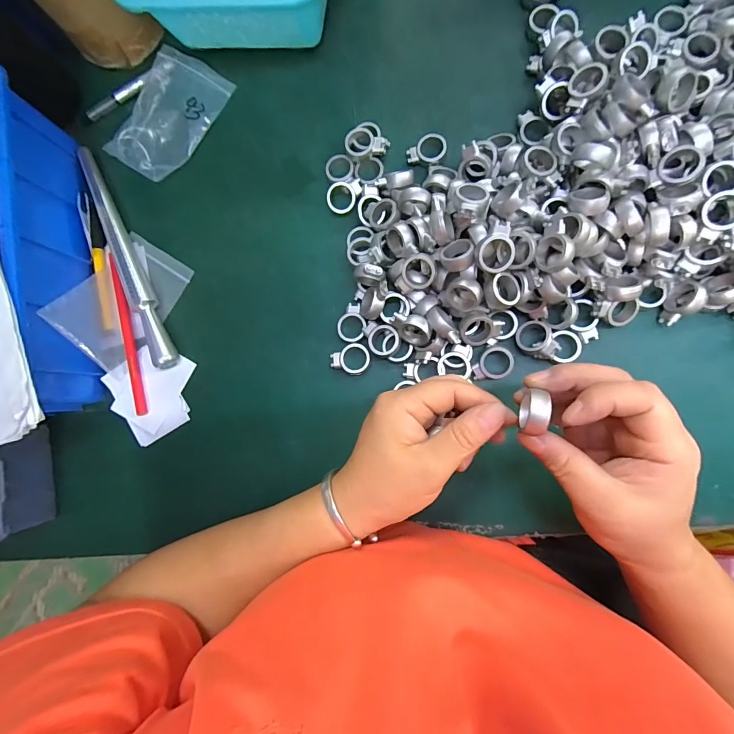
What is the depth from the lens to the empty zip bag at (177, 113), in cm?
36.7
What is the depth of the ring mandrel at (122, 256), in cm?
35.6
